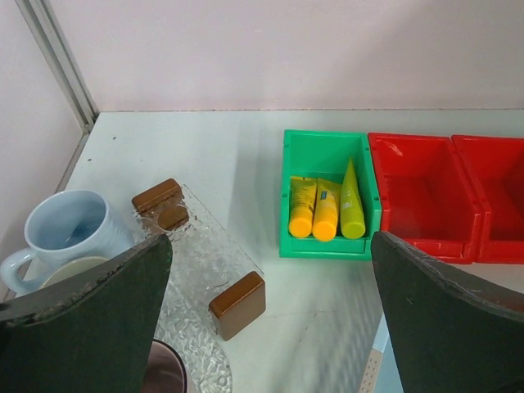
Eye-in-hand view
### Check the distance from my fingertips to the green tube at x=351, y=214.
29.6 cm.

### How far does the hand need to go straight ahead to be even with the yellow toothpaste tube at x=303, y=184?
26.8 cm.

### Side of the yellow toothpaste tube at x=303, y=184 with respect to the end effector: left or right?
Right.

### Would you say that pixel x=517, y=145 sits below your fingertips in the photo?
No.

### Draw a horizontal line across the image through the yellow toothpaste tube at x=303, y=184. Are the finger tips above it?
No.

